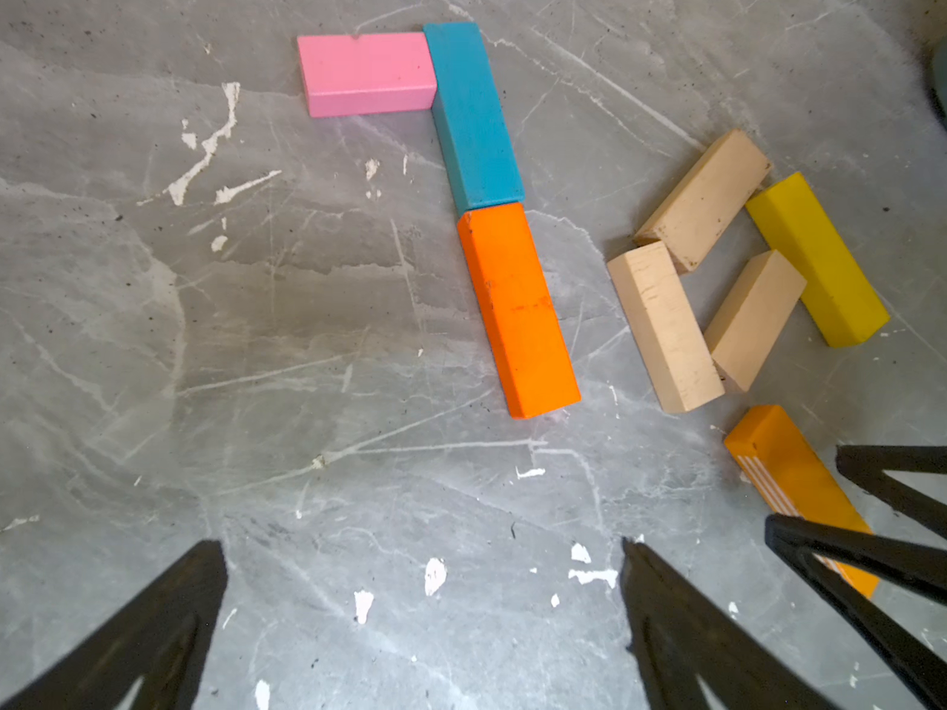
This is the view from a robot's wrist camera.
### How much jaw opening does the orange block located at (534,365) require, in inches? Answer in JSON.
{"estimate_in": 1.2}

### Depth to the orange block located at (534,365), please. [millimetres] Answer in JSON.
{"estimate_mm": 175}

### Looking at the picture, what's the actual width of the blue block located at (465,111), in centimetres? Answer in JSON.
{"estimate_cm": 3.2}

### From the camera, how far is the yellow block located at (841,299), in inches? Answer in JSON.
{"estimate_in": 8.6}

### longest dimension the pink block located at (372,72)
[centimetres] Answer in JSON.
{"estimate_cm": 6.0}

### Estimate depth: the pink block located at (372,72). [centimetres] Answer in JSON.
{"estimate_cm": 18.4}

